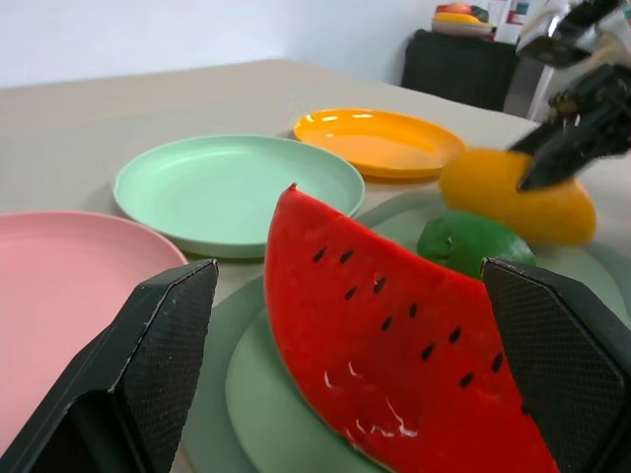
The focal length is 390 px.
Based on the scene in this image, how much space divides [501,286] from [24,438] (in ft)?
0.310

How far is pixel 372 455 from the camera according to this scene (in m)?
0.140

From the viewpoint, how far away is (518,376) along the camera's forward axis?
0.084 metres

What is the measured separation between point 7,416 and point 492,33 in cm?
123.1

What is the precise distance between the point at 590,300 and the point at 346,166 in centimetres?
30.0

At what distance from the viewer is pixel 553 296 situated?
2.85 inches

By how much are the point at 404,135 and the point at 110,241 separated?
15.15 inches

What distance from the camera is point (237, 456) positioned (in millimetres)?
144

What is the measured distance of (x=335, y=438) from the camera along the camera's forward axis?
15.2 cm

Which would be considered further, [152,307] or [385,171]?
[385,171]

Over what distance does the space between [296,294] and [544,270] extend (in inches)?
4.08

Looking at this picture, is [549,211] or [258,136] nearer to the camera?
[549,211]

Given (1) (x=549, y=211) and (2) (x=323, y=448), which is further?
(1) (x=549, y=211)

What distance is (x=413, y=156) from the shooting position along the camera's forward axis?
0.453 m

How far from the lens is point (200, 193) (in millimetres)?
325

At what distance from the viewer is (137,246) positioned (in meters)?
0.241

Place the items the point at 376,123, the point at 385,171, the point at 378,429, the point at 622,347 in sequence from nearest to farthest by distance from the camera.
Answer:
1. the point at 622,347
2. the point at 378,429
3. the point at 385,171
4. the point at 376,123

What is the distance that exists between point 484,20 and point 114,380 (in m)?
1.249

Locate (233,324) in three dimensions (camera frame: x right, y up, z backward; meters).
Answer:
(-0.042, -0.044, -0.199)

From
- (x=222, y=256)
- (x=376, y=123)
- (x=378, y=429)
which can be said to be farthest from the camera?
(x=376, y=123)

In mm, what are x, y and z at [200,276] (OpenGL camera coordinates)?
(-26, -9, -90)

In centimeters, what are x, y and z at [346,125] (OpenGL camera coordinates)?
(4.1, 14.9, -51.2)

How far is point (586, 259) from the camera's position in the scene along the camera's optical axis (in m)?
0.278
